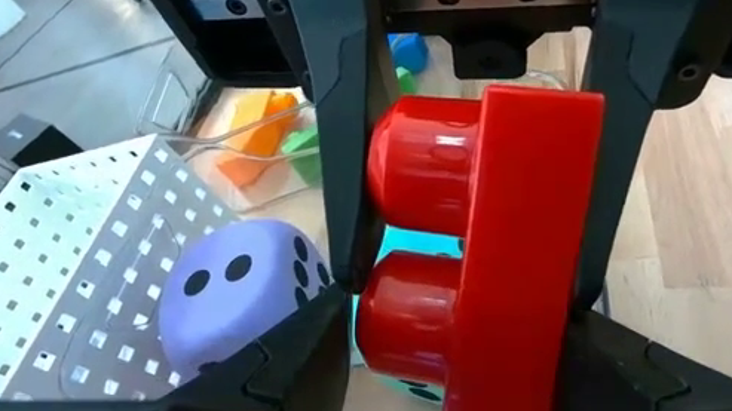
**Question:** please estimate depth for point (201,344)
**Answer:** ~9.7in

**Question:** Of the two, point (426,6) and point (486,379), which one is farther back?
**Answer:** point (426,6)

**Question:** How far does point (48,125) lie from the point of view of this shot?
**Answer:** ~112.2in

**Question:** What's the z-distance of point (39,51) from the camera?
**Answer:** ~180.9in

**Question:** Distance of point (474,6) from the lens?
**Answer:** ~4.8in

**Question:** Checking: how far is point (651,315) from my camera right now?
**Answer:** ~9.4in

